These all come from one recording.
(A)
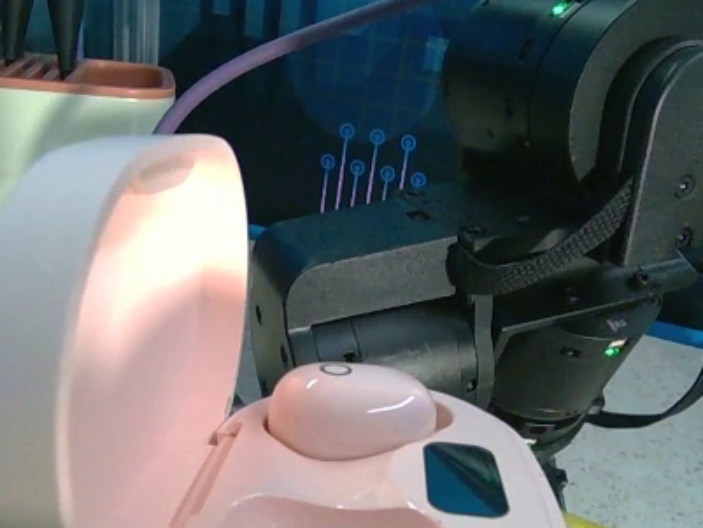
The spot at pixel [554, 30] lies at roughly 17.9 centimeters from the camera.
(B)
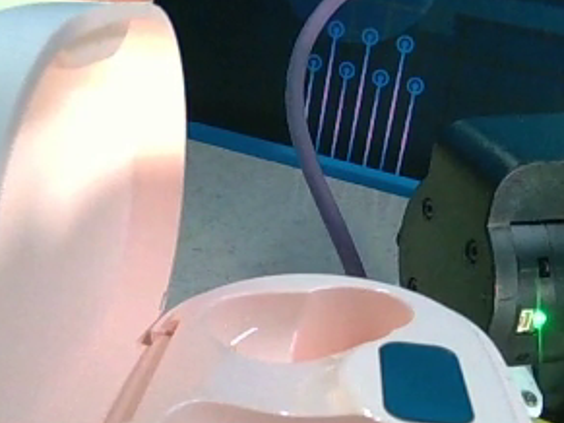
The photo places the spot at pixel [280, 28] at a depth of 79.2 centimeters.
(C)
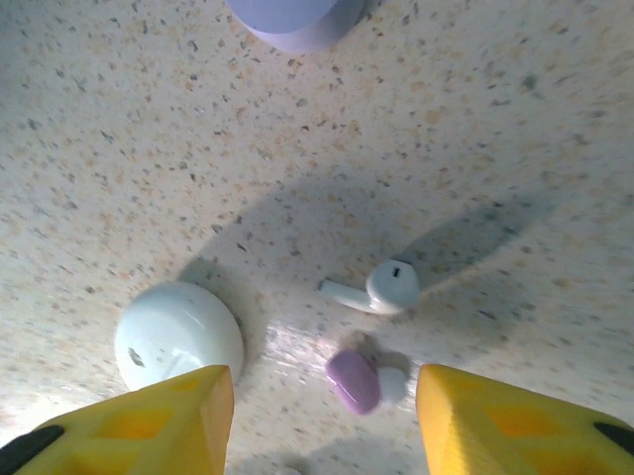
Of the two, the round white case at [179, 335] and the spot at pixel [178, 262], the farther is the spot at pixel [178, 262].
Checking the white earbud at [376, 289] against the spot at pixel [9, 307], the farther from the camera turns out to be the spot at pixel [9, 307].
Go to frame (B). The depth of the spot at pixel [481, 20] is 71.1 centimeters.
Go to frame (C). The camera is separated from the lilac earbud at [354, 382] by 12.4 centimeters.
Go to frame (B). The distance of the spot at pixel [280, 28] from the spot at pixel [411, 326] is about 73.3 centimeters.
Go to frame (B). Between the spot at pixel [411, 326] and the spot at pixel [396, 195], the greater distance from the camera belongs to the spot at pixel [396, 195].
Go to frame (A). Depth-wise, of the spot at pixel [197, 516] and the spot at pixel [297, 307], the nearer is the spot at pixel [197, 516].
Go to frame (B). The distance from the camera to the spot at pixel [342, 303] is 9.7 centimeters.
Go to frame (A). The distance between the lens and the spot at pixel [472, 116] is 21.3 centimeters.
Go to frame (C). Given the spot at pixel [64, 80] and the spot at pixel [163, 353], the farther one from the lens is the spot at pixel [64, 80].
